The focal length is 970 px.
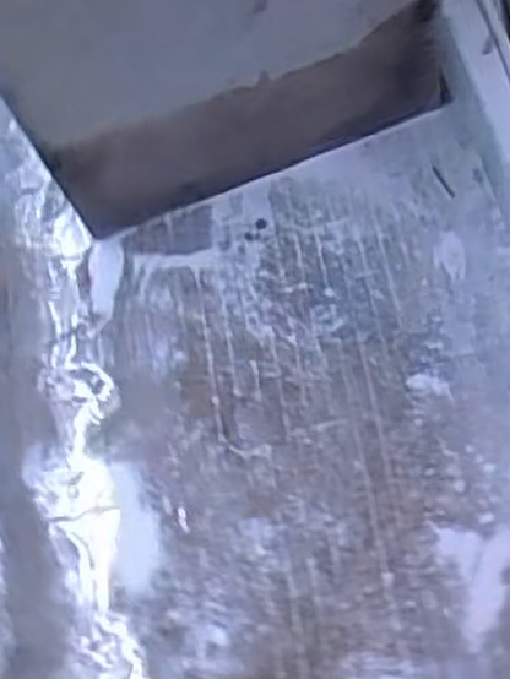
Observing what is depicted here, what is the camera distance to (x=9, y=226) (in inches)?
56.49

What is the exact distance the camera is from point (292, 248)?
1.364 metres

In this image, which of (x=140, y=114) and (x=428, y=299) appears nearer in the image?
(x=140, y=114)

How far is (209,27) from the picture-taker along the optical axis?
1086mm

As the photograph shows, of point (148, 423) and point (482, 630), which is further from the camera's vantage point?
point (148, 423)

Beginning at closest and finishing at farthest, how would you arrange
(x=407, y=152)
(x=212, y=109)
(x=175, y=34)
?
(x=175, y=34)
(x=212, y=109)
(x=407, y=152)

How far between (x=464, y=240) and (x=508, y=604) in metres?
0.484

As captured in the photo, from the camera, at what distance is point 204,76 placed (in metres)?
1.145

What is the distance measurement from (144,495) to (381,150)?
23.14 inches

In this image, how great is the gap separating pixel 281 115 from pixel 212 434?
43.5cm

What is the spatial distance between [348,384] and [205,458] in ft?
0.693

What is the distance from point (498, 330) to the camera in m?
1.286

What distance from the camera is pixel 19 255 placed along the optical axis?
141.1cm

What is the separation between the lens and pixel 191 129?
48.53 inches

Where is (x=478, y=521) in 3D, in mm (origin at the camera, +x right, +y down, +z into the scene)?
(276, 224, 1193)

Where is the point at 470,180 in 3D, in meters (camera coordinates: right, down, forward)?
(0.310, -0.228, 1.364)

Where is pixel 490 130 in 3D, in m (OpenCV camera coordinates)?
(0.300, -0.265, 1.197)

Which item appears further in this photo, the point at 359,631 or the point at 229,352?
the point at 229,352

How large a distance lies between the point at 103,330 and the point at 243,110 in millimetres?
369

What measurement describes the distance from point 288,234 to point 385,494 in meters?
0.391

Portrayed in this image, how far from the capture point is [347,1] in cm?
113.9

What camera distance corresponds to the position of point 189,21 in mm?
1061

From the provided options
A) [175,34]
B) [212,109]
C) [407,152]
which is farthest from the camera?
[407,152]
